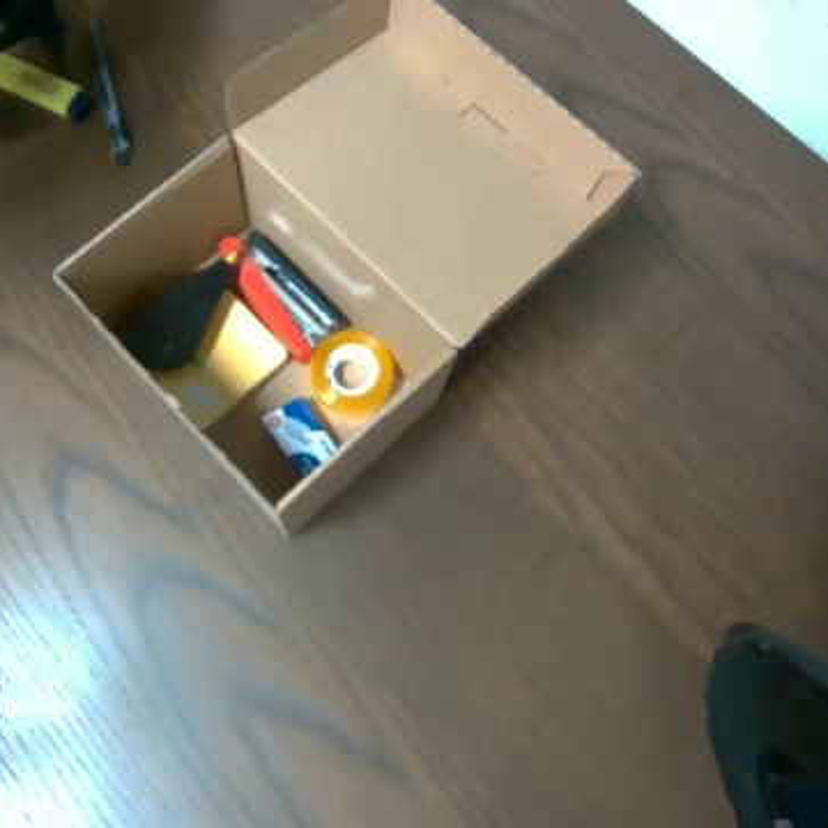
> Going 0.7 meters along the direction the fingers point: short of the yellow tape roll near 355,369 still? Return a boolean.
False
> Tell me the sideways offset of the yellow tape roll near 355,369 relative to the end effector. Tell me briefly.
0.007 meters right, more or less.
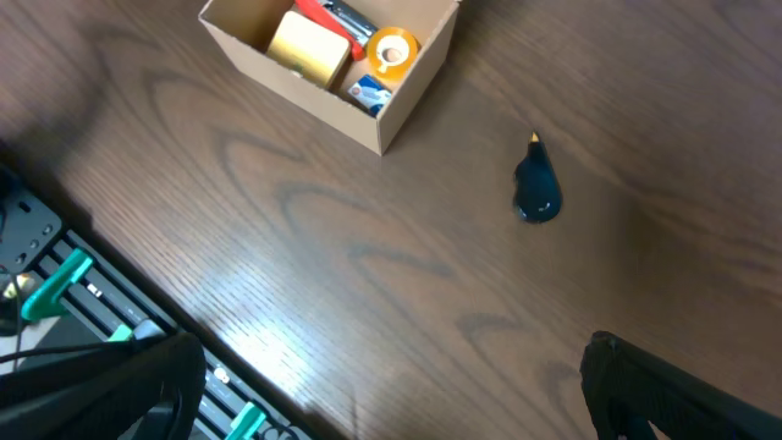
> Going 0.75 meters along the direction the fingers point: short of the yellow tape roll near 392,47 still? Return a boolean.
False
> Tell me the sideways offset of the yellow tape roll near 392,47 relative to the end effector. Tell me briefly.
0.003 meters right, more or less.
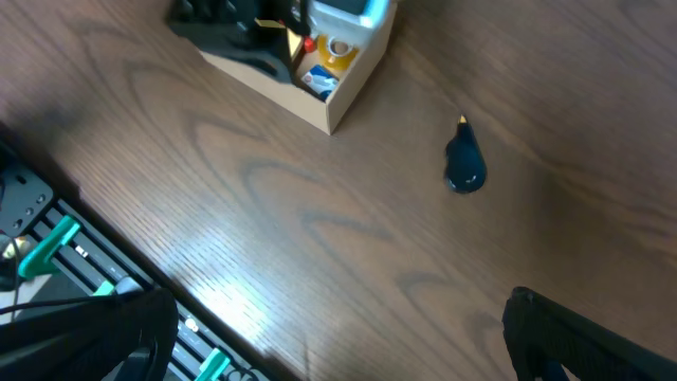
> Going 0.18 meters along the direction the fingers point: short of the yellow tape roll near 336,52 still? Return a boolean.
True
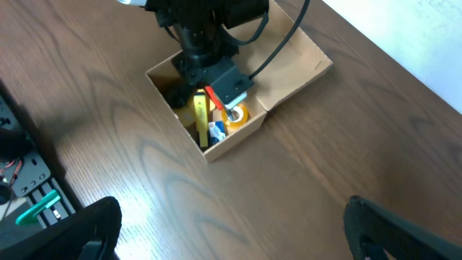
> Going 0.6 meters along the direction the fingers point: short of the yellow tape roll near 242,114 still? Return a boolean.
False
